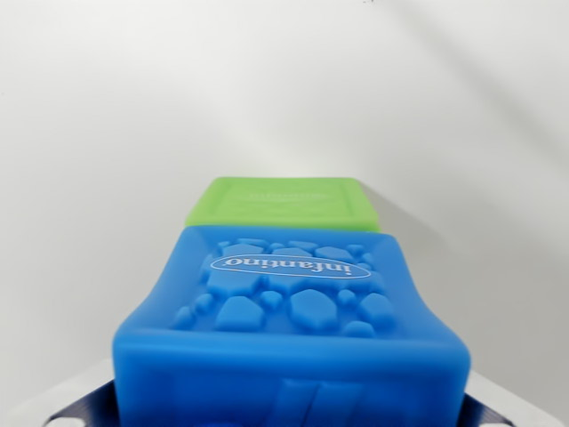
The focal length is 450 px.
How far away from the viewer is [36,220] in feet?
0.550

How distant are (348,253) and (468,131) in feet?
0.273

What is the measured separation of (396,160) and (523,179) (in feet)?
0.153

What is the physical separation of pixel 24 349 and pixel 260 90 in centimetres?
14.0

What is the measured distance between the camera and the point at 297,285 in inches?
3.35

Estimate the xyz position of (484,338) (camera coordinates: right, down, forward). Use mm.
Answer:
(77, 49, 182)

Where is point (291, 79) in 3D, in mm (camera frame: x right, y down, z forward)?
(0, -46, 154)

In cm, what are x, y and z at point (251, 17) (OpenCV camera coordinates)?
(-1.3, -6.5, 14.9)

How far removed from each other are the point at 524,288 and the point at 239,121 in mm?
126

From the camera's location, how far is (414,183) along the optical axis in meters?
0.164

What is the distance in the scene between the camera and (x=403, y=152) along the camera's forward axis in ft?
0.527

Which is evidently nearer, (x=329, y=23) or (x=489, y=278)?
(x=329, y=23)

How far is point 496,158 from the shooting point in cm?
16.1

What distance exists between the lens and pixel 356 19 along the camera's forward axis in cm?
14.9

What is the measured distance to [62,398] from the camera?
3.14 inches

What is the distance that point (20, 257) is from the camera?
172mm

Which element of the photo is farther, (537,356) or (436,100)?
(537,356)

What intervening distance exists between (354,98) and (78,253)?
117mm

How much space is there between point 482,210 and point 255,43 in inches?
3.96

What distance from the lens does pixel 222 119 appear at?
15.8 cm

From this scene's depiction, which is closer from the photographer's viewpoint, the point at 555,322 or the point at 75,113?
the point at 75,113
